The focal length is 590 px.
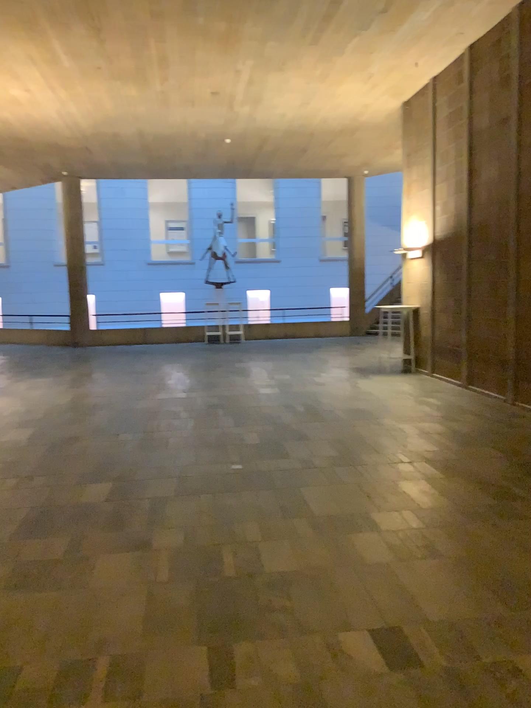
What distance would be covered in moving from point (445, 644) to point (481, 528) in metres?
1.33

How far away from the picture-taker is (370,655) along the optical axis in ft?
8.09

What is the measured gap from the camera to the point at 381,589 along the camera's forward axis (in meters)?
2.98

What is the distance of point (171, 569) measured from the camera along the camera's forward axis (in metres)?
3.22

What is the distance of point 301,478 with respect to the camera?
470 cm

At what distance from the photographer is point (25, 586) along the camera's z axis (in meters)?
3.09

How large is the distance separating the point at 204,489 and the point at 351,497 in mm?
1108

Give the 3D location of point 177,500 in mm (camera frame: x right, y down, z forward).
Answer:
(-634, 1120, 4258)

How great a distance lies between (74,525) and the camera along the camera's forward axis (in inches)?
152

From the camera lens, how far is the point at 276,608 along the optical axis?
9.27 feet

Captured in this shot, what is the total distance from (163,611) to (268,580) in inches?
22.6

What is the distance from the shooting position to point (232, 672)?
2377 millimetres

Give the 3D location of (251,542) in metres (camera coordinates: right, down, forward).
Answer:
(-0.08, 1.19, 3.57)

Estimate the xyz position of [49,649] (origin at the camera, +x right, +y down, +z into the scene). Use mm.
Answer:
(-931, 1318, 2547)

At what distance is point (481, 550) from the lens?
3.39 m
